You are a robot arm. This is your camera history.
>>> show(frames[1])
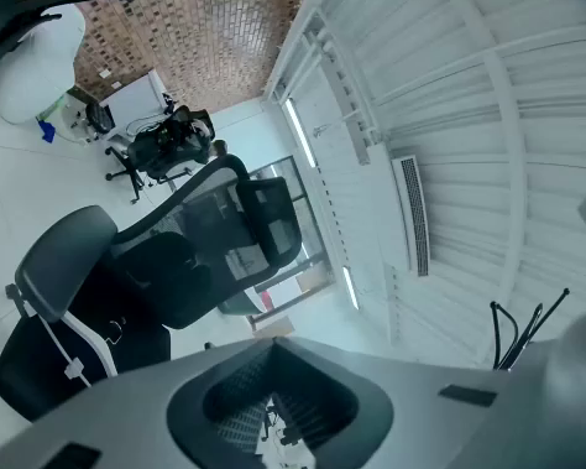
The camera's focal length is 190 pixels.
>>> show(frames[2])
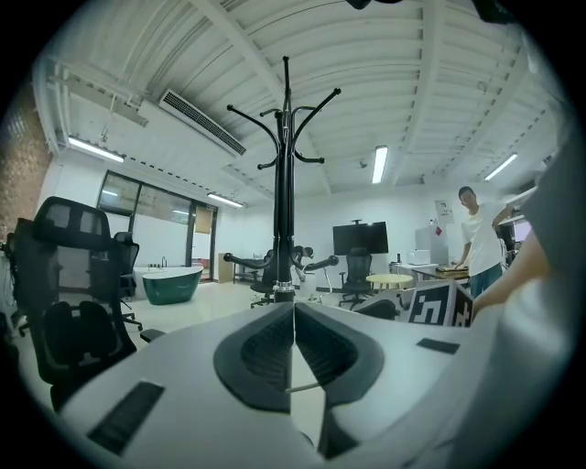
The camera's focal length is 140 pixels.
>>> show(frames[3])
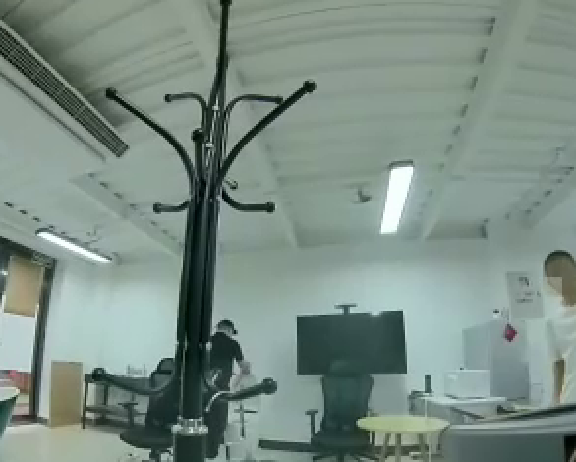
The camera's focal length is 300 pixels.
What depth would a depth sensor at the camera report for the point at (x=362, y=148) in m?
3.36m

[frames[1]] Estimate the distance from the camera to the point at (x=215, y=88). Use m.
2.90m

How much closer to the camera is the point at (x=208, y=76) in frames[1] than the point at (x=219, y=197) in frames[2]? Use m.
1.90m

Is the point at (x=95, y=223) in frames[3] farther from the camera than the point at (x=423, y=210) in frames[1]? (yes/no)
Yes

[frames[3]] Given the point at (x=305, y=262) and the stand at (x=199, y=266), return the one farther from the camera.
The point at (x=305, y=262)

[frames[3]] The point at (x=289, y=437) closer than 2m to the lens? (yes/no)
No

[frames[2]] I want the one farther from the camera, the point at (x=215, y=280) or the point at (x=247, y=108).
The point at (x=215, y=280)

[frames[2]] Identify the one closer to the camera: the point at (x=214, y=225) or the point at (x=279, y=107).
The point at (x=279, y=107)

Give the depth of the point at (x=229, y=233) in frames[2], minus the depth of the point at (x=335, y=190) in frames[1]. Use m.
1.23m

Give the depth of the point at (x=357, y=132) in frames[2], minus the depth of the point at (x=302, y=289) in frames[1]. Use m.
-3.85m

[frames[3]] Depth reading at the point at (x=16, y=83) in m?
1.76m

